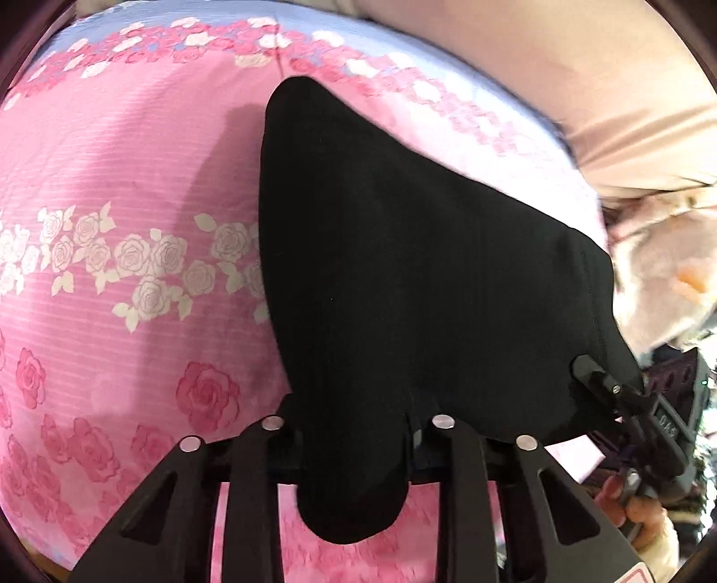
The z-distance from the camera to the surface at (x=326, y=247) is eleven centimetres.
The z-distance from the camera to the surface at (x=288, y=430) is eight centimetres.
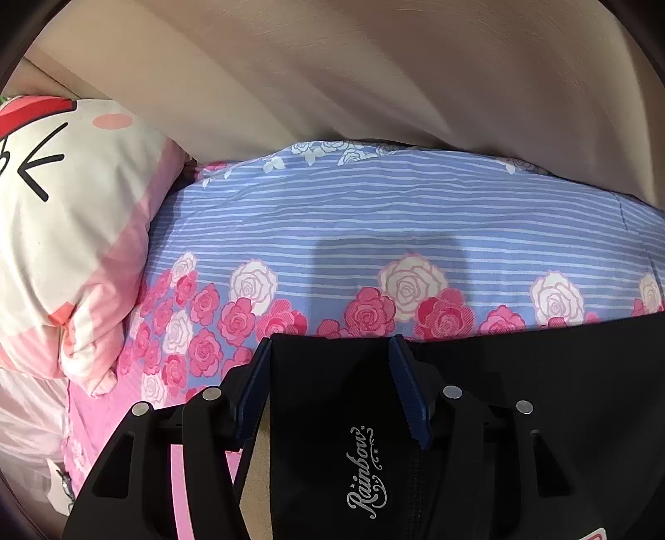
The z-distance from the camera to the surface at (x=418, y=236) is fifteen centimetres.
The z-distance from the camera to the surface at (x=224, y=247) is nineteen centimetres.
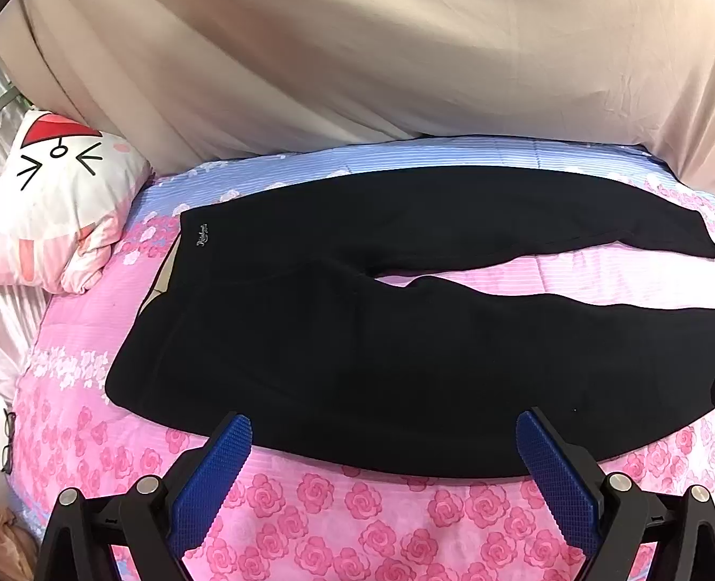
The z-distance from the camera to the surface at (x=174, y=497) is six centimetres.
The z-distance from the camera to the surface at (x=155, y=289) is forty-one centimetres.
